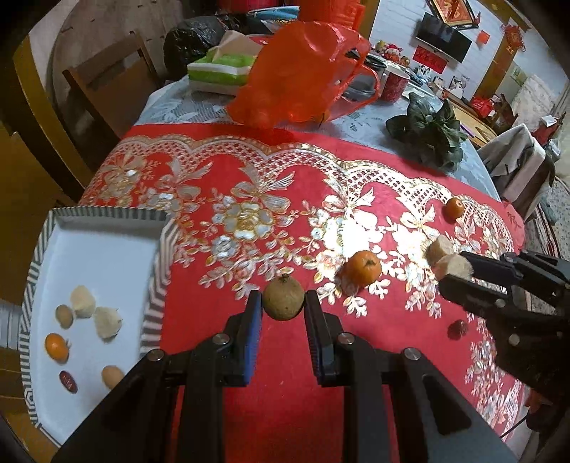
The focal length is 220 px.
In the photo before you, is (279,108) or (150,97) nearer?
(279,108)

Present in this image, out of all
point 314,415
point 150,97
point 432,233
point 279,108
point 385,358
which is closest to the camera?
point 385,358

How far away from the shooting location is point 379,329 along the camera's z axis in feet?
0.631

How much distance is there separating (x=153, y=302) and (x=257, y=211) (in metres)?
0.144

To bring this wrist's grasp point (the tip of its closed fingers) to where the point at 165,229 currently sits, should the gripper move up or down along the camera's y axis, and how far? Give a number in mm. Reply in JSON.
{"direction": "up", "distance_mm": 44}

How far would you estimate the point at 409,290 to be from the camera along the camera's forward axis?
0.214 meters

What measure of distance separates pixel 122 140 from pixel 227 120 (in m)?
0.200

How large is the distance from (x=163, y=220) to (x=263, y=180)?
0.127 metres

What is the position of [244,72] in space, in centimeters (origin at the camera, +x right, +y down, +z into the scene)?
(-6.8, -29.6, 30.1)

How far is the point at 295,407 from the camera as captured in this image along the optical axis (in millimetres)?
155

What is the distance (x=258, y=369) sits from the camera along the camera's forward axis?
6.65 inches

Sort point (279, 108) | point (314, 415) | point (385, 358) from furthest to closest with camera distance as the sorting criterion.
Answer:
point (279, 108) → point (314, 415) → point (385, 358)

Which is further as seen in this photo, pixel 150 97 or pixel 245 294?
pixel 150 97

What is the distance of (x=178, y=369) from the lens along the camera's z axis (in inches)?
2.46

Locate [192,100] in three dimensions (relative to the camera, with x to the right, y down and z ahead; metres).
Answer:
(-0.184, -0.281, 0.349)

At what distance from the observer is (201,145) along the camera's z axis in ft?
0.915

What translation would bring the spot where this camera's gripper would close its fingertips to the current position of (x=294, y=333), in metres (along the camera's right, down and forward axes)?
(0.011, 0.051, 0.056)

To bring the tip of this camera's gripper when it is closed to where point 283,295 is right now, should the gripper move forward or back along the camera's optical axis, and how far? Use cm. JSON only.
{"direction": "back", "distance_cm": 2.0}

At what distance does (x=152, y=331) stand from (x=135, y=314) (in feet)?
0.135

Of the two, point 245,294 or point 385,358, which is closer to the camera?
point 385,358

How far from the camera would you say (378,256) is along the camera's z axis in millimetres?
228

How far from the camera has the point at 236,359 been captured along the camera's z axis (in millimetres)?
71

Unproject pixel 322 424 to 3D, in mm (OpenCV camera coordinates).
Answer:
(37, 172, 147)

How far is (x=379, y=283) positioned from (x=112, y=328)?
0.277m

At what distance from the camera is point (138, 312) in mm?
175

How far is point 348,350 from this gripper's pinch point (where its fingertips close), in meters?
0.064

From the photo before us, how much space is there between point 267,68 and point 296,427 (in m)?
0.430
